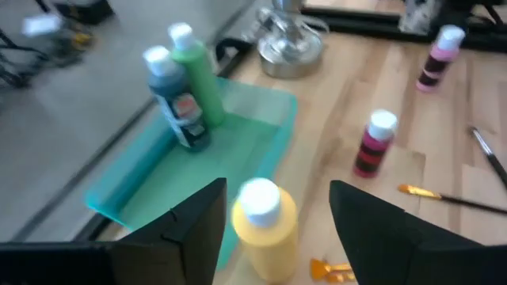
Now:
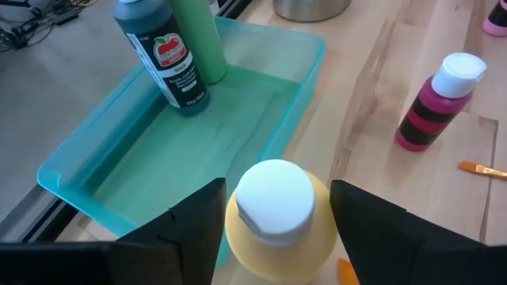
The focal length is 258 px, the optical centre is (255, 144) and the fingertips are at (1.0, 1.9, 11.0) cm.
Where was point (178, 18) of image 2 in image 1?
[191, 82]
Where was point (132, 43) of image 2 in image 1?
[158, 102]
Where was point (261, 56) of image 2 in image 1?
[250, 106]
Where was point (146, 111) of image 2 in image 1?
[160, 149]
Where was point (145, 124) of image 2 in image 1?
[158, 159]
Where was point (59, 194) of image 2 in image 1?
[98, 211]
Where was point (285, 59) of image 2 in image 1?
[269, 109]
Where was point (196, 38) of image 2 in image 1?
[204, 95]
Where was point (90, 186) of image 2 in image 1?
[118, 207]
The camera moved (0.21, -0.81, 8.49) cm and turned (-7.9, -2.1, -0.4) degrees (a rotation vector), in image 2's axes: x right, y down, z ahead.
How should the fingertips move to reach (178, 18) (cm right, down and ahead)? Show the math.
In image 1: (191, 82)
Lens distortion: small
Without the rotation = (191, 82) rotated by (7.9, 2.1, 0.4) degrees = (199, 43)
Disparity in y = 43 - 18 = 25 px
Pixels from centre = 43 - 144 = -101 px
Depth = (focal length * move down - pixels from centre * move ahead) / disparity = (258 * (-0.81) - (-101) * 8.49) / 25 = (-208.98 - (-857.49)) / 25 = 648.51 / 25 = 25.9 cm
Right of the camera ~ -7.8 cm
Down from the camera ~ -12.9 cm
Offset = (right, down, depth) - fingertips = (-7.8, -12.9, 25.9) - (1.0, 1.9, 11.0) = (-8.8, -14.8, 14.9) cm
If I closed now, would that point be between the fingertips? no
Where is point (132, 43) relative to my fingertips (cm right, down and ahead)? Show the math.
In image 1: (158, 102)
Lens distortion: small
Without the rotation = (158, 102) rotated by (7.9, 2.1, 0.4) degrees = (166, 65)
Disparity in x = 166 - 132 = 34 px
Pixels from centre = 166 - 255 = -89 px
Depth = (focal length * move right - pixels from centre * move ahead) / disparity = (258 * 0.21 - (-89) * 8.49) / 34 = (54.18 - (-755.61)) / 34 = 809.79 / 34 = 23.8 cm
Right of the camera ~ -11.5 cm
Down from the camera ~ -9.5 cm
Offset = (right, down, depth) - fingertips = (-11.5, -9.5, 23.8) - (1.0, 1.9, 11.0) = (-12.5, -11.4, 12.8) cm
If I closed now, would that point be between the fingertips? no
